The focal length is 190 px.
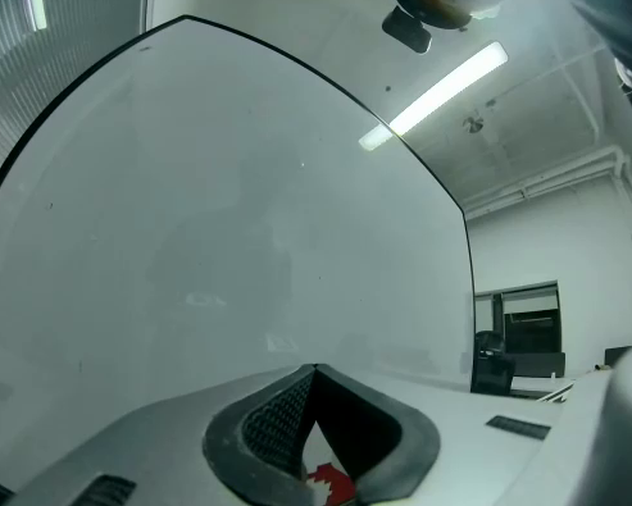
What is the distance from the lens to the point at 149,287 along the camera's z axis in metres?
0.125

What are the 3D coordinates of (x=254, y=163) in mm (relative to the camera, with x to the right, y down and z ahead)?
(-69, -102, 206)

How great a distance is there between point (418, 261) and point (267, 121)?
34.8 cm

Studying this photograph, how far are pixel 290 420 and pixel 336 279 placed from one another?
0.169m

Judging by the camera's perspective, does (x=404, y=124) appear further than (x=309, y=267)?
Yes

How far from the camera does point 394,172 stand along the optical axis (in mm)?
386

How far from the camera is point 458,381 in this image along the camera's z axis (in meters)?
0.372

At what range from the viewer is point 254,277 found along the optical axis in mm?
176

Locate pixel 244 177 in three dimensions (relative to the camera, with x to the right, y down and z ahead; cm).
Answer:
(-7.6, -8.2, 19.6)

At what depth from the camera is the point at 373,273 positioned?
0.877 ft

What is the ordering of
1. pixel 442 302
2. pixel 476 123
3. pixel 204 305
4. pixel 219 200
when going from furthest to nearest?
pixel 476 123, pixel 442 302, pixel 219 200, pixel 204 305

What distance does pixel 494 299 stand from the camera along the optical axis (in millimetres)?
1691

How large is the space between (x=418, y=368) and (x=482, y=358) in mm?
1414

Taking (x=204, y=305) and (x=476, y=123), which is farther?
(x=476, y=123)

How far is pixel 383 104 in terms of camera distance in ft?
5.872

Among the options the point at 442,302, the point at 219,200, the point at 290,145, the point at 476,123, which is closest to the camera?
the point at 219,200

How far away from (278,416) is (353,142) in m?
0.387

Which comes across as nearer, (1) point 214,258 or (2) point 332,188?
(1) point 214,258

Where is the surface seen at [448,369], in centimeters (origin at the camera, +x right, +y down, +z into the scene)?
(30.4, 26.3, 34.5)

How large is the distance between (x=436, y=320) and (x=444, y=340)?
0.060m

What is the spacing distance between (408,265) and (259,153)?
293mm

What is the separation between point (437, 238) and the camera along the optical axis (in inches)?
17.21

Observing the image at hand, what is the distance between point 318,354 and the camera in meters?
0.190
